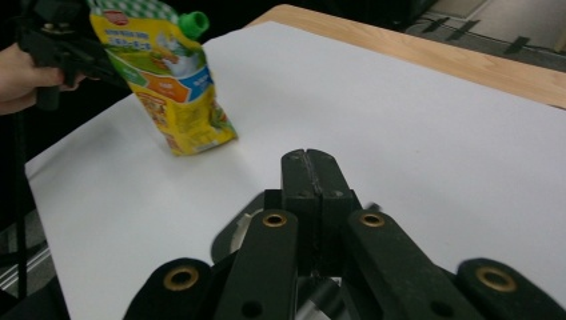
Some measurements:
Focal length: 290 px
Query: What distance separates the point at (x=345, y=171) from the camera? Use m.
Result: 0.317 m
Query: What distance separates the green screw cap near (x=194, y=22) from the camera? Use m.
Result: 0.249 m
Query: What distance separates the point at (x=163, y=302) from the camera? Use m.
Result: 0.051 m
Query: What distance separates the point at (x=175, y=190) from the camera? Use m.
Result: 0.366 m
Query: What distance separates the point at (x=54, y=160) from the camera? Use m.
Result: 0.472 m
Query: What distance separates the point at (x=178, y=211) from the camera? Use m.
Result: 0.344 m
